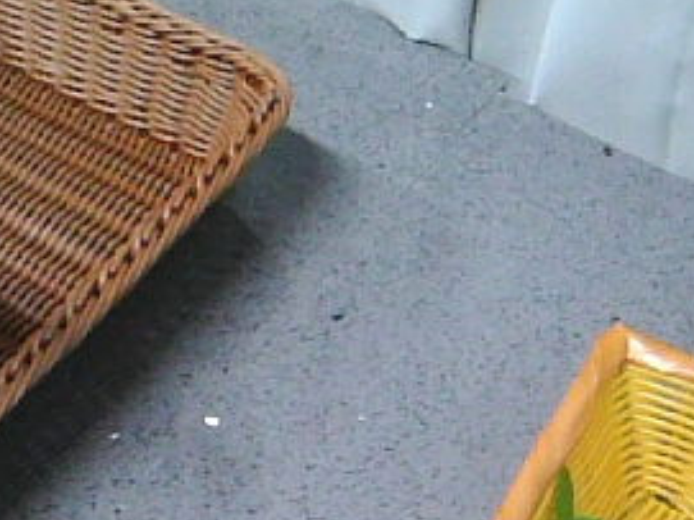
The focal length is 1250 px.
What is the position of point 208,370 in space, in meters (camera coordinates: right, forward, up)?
(-0.064, 0.578, -0.051)

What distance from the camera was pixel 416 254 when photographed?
2.073 ft

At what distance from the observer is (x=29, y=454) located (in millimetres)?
544

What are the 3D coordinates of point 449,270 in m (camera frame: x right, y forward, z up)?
(0.051, 0.625, -0.005)

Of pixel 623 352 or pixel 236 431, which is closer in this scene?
pixel 623 352

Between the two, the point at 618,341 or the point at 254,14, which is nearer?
the point at 618,341

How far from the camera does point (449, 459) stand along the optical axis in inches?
21.75

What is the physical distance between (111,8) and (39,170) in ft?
0.287

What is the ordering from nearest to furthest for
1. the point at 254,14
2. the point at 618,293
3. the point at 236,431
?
the point at 236,431
the point at 618,293
the point at 254,14

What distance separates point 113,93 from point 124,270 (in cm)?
16.1

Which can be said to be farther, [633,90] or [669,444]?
[633,90]

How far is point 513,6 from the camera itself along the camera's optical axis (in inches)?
27.38

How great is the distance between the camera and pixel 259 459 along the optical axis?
54.9 centimetres

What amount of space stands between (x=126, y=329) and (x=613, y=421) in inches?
9.06

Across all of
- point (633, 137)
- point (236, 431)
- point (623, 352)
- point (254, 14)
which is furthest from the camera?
point (254, 14)

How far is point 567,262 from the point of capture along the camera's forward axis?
63.2 cm

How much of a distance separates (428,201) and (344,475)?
0.173m

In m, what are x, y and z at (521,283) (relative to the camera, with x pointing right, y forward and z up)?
(0.087, 0.622, -0.012)

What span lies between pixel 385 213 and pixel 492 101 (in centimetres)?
10.7

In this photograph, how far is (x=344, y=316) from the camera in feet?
1.982

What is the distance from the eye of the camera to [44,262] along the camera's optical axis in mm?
597

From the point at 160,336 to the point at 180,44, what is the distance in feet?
0.476

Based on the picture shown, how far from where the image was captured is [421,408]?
0.570 metres
